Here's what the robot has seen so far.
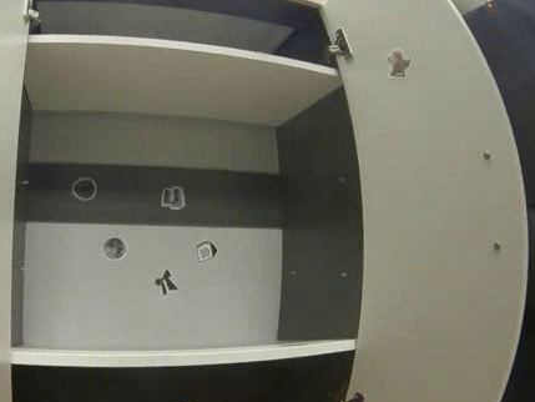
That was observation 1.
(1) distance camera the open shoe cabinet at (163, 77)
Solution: ~59.8 centimetres.
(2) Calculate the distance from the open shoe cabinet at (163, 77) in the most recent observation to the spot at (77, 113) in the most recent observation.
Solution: ~19.6 centimetres.
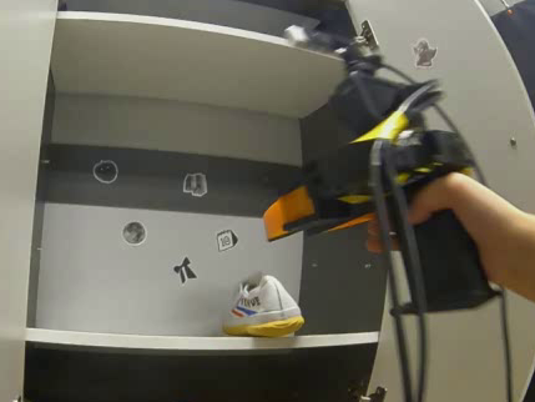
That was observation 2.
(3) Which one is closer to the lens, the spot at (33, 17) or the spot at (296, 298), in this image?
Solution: The spot at (33, 17).
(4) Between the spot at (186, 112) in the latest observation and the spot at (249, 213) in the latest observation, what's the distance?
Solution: ~24.5 centimetres.
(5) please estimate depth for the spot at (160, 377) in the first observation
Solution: ~62.2 centimetres.
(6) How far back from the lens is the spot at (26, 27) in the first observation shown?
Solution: ~42.3 centimetres.
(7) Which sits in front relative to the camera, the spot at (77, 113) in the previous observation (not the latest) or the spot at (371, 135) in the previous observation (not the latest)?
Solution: The spot at (371, 135) in the previous observation (not the latest).
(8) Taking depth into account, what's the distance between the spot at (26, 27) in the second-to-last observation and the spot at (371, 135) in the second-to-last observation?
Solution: ~49.7 centimetres.
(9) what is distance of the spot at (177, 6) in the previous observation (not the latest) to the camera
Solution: ~63.5 centimetres.
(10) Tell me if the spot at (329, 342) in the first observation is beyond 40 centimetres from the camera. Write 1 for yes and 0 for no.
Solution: 1
